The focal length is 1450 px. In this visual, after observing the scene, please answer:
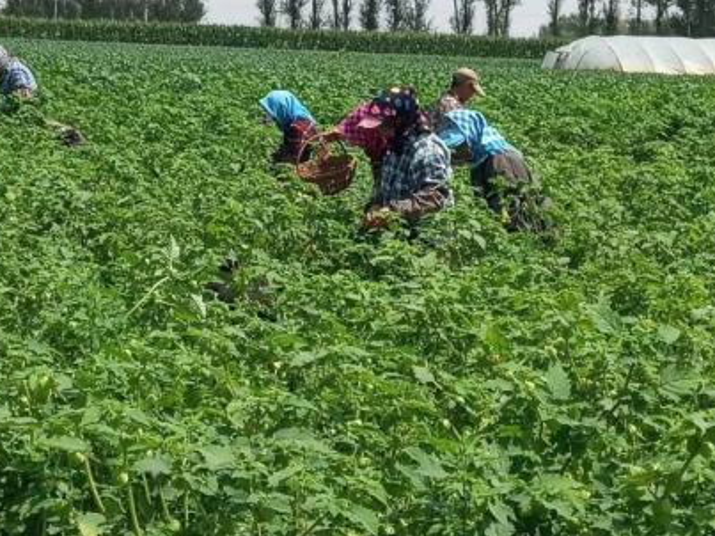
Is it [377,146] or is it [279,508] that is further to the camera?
[377,146]

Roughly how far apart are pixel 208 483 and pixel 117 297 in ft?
10.3

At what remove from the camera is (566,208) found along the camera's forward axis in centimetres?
1117

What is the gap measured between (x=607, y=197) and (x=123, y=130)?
5610 millimetres

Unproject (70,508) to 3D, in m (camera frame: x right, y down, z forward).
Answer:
(-0.78, 0.65, 3.90)

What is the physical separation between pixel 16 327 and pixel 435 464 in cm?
262

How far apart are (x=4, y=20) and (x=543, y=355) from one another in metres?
65.4

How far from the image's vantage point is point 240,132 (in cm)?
1563

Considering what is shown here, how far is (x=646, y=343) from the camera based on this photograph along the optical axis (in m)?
5.07

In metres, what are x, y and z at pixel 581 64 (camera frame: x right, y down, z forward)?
(6.44, -5.88, 42.59)

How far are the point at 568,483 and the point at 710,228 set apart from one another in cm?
635

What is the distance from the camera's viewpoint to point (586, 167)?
14.3 metres

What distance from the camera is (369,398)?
474 cm

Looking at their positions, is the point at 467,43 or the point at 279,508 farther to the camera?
the point at 467,43

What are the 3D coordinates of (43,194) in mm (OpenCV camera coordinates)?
(-2097, -493, 9601)

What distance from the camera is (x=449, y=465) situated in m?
3.99

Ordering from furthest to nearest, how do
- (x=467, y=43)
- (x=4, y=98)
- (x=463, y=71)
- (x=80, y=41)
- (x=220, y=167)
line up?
(x=467, y=43) → (x=80, y=41) → (x=4, y=98) → (x=220, y=167) → (x=463, y=71)

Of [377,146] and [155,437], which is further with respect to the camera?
[377,146]

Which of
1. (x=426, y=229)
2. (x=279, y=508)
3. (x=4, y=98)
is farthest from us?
(x=4, y=98)

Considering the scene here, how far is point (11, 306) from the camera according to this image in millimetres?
6113

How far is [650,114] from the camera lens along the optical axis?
19.9 meters

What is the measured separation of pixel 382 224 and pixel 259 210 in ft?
3.60

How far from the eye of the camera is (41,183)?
9871 millimetres
